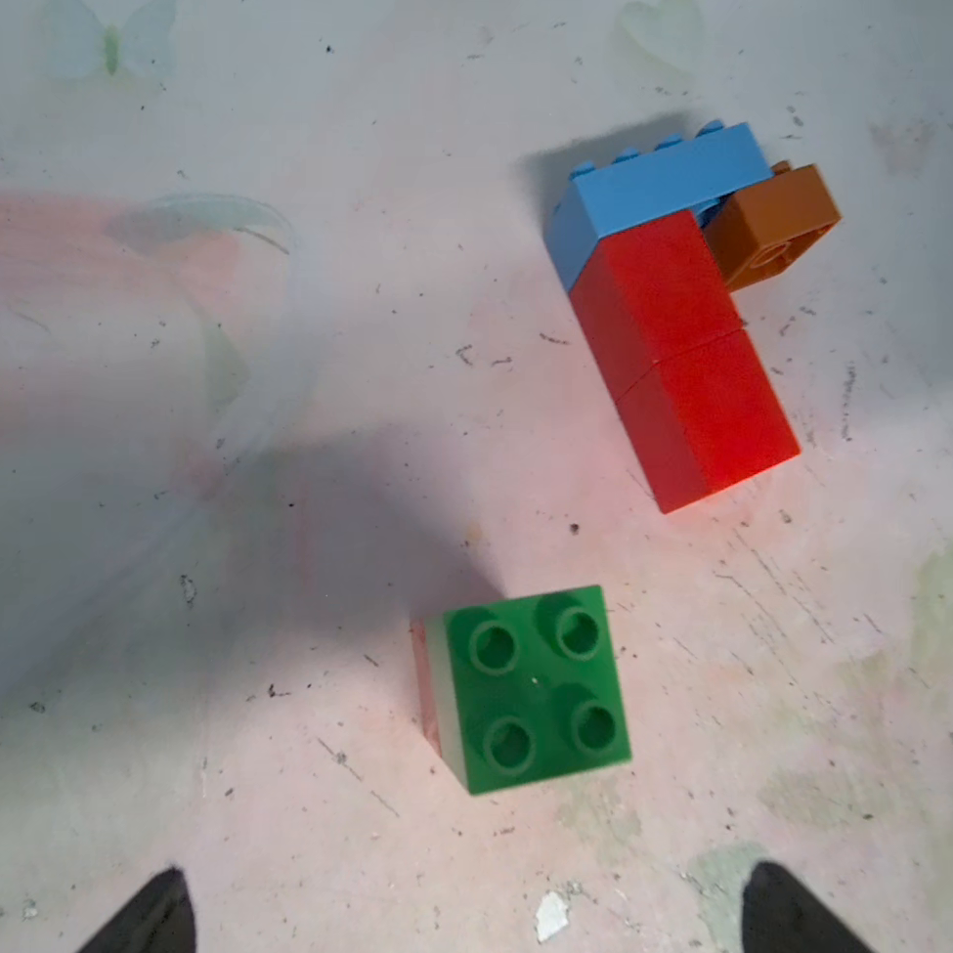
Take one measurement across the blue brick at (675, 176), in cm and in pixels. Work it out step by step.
Actual span ~ 7.0 cm
Edge pixels: (546, 242), (753, 137)
Apparent span = sqrt((753 - 546)**2 + (242 - 137)**2) = 232 px
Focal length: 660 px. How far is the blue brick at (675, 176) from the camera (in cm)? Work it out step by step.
Depth = focal length * actual span / apparent span = 660 * 7.0 / 232 = 19.9 cm
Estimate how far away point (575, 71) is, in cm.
23.8
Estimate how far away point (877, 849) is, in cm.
20.6
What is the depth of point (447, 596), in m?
0.20
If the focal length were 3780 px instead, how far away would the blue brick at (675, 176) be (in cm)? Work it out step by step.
Depth = focal length * actual span / apparent span = 3780 * 7.0 / 232 = 114.1 cm
